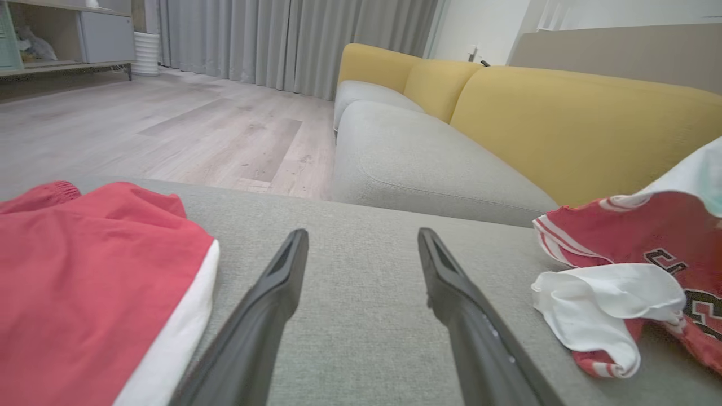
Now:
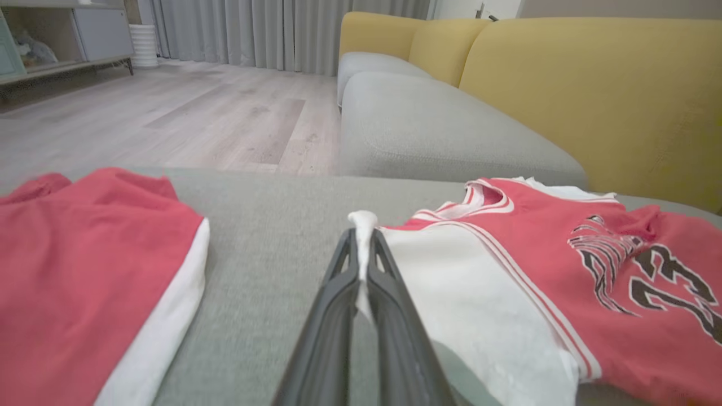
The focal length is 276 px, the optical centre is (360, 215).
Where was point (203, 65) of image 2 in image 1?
[203, 78]
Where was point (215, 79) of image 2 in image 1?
[214, 93]
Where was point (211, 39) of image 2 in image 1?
[214, 54]
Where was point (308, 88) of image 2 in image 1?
[305, 110]
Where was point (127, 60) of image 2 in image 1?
[127, 65]
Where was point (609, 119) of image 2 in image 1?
[587, 167]
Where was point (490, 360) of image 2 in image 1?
hidden
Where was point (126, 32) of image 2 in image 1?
[130, 39]
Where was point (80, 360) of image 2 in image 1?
[94, 372]
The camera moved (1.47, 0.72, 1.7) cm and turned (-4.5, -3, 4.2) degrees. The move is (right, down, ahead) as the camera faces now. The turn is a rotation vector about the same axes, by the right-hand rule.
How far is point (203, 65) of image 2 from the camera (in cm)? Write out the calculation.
Same point in image 1: (203, 78)
Lens distortion: small
Corrected for the turn = (203, 78) rotated by (4.5, 3, -4.2) degrees = (205, 66)
Disparity in x = 205 - 203 = 2 px, too small to triangulate
Estimated depth ≈ 285.7 cm
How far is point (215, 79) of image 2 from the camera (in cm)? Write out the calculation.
Same point in image 1: (214, 93)
Lens distortion: small
Corrected for the turn = (214, 93) rotated by (4.5, 3, -4.2) degrees = (218, 81)
Disparity in x = 218 - 215 = 3 px, too small to triangulate
Estimated depth ≈ 236.9 cm
